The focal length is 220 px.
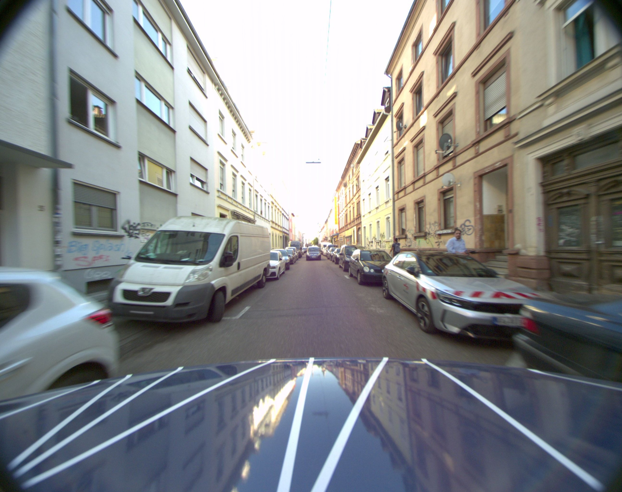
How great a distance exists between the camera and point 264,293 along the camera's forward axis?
27.2 feet

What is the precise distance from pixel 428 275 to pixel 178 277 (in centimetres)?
545

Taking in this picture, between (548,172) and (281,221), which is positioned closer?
(548,172)

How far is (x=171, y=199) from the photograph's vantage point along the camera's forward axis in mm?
9062

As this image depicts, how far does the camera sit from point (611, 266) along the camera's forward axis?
181 inches

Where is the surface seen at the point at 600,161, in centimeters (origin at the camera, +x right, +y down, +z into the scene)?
(784, -236, 594)

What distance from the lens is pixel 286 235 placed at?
151ft

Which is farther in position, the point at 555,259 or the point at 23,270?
the point at 555,259

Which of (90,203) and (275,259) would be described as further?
(275,259)

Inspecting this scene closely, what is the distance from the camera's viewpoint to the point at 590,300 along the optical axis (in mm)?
4988

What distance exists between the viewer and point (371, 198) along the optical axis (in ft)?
75.4

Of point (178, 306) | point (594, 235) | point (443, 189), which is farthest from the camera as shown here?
point (443, 189)

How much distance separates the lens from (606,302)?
4681 mm

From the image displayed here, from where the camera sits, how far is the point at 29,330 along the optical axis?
5.23 ft

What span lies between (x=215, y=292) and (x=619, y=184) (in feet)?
28.5

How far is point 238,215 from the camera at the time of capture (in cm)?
1648

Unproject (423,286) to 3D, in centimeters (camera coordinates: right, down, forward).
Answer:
(211, 72, 414)

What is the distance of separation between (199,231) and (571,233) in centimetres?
971

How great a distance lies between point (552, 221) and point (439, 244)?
193 inches

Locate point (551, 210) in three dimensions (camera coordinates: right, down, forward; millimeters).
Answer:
(6321, -1005, 5772)

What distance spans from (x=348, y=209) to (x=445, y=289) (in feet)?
113

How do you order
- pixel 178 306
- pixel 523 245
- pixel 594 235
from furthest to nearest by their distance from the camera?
pixel 523 245 > pixel 594 235 > pixel 178 306

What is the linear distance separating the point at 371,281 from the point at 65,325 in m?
7.57
